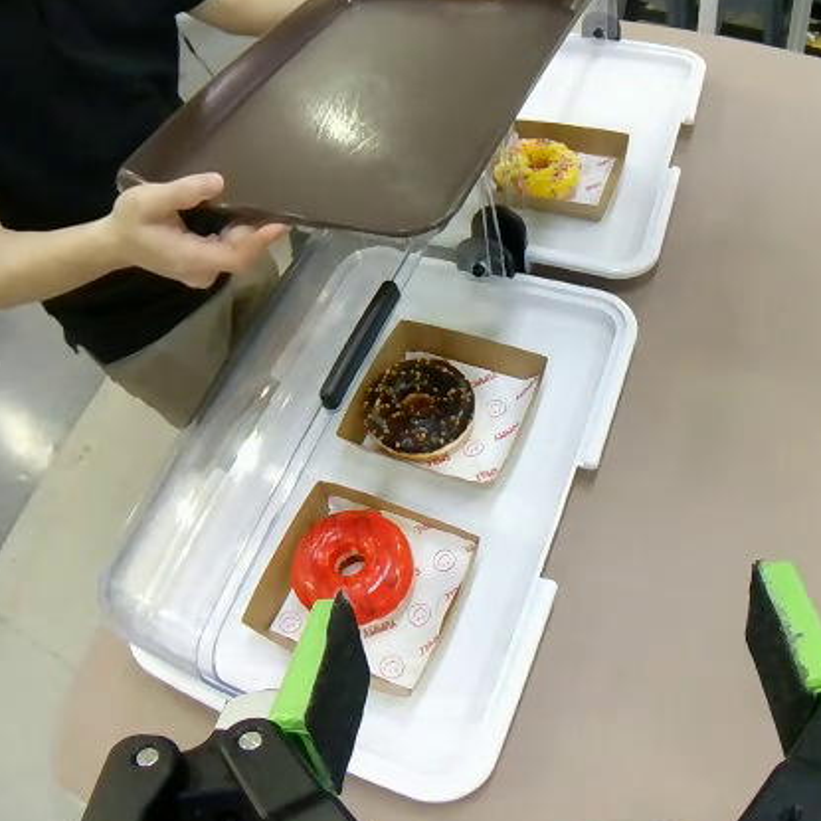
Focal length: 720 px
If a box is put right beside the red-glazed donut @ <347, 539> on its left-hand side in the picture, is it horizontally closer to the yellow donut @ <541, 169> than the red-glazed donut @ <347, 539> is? no
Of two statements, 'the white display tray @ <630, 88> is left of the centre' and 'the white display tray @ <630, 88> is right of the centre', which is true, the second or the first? the second
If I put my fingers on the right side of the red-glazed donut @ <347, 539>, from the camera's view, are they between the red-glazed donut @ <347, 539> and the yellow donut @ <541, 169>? yes
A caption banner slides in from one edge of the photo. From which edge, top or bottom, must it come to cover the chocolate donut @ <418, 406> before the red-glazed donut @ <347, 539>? top
